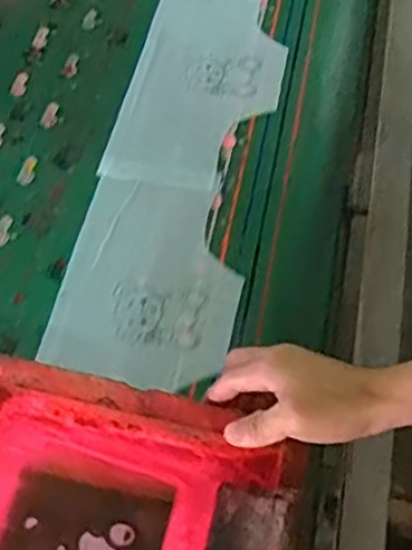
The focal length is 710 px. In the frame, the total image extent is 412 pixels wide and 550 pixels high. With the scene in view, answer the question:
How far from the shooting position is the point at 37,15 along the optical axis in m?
0.845

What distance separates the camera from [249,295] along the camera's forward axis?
664 mm

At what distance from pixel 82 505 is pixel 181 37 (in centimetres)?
52.3

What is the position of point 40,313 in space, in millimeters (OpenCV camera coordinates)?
(-154, 35, 671)

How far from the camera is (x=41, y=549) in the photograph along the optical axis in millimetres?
537

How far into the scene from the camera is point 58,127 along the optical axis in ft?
2.534

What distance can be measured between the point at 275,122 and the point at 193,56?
0.430 feet

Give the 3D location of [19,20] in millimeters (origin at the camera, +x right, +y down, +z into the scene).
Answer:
(-226, -307, 846)

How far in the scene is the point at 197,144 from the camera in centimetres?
75.0

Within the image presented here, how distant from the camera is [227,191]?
0.715 metres

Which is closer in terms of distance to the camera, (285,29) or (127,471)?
(127,471)

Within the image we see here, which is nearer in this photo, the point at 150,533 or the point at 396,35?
the point at 150,533

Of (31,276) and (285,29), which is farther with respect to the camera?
(285,29)

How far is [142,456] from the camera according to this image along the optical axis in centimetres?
56.9

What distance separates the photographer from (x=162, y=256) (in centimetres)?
68.9

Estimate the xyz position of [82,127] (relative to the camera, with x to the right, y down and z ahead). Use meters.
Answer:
(-0.135, -0.160, 0.769)

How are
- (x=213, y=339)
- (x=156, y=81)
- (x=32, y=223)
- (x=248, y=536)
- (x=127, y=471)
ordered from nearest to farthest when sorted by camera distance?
1. (x=248, y=536)
2. (x=127, y=471)
3. (x=213, y=339)
4. (x=32, y=223)
5. (x=156, y=81)

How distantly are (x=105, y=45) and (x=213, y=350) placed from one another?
39.8 centimetres

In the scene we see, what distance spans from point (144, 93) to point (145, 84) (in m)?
0.013

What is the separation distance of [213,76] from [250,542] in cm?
49.4

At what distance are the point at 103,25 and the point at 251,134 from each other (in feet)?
0.779

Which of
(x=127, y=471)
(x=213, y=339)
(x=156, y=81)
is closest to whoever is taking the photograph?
(x=127, y=471)

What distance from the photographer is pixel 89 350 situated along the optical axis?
25.72 inches
